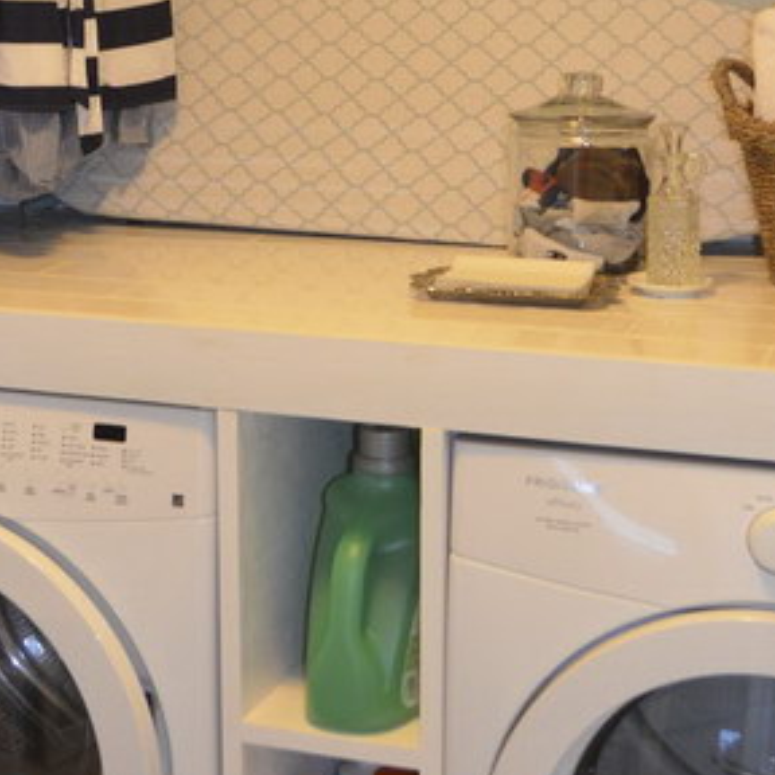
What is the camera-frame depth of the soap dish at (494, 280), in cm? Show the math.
Edge pixels: (411, 275), (600, 285)
Physical span across the line of sight ~ 20.5 cm
Apparent span = sqrt((600 - 411)**2 + (285 - 275)**2) = 189 px
Focal length ~ 1880 px
Distance from the camera = focal length * physical span / apparent span = 1880 * 20.5 / 189 = 203.9 cm
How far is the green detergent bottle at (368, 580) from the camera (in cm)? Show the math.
Edge pixels: (361, 426), (361, 737)
Physical span across the line of sight ~ 33.0 cm
Apparent span = 737 - 426 = 311 px
Distance from the camera = focal length * physical span / apparent span = 1880 * 33.0 / 311 = 199.5 cm
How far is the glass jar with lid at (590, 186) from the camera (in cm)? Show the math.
Edge pixels: (582, 73), (582, 259)
Physical span across the line of sight ~ 22.0 cm
Apparent span = 259 - 73 = 186 px
Distance from the camera = focal length * physical span / apparent span = 1880 * 22.0 / 186 = 222.4 cm
